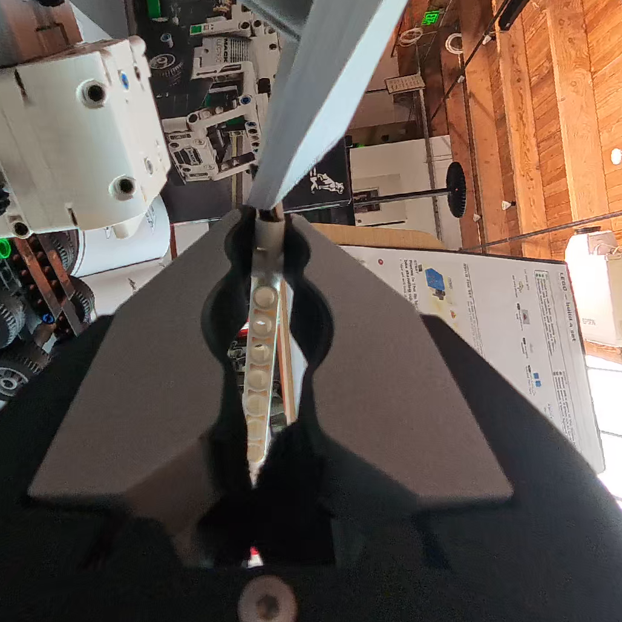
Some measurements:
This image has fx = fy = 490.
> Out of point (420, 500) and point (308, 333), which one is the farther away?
I'd go with point (308, 333).
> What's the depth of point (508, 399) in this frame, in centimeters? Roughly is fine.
Somewhere near 8cm.
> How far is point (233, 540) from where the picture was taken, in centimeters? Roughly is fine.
Roughly 9cm from the viewpoint.
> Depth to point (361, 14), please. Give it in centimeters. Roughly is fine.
Looks like 8cm.
